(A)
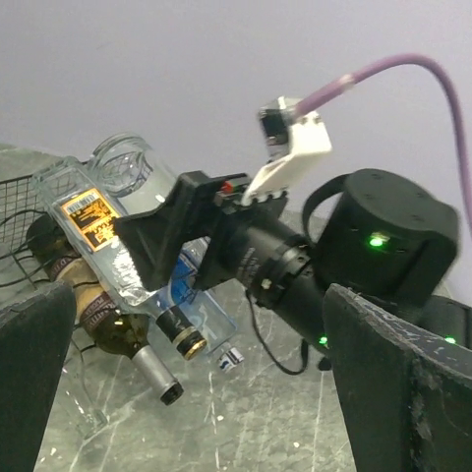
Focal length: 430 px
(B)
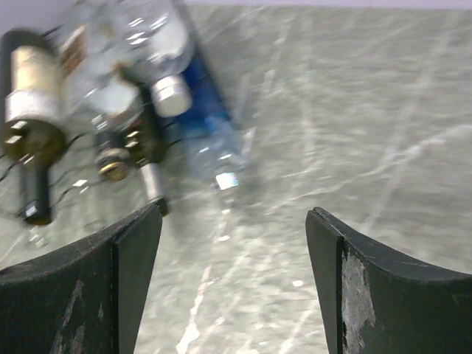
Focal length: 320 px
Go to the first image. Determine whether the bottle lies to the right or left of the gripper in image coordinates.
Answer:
left
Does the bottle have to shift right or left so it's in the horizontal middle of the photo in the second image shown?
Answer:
right
